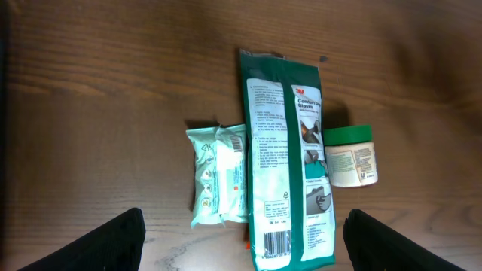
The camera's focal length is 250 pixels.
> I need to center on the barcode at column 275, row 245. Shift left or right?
right
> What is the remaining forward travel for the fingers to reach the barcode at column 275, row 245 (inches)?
5.3
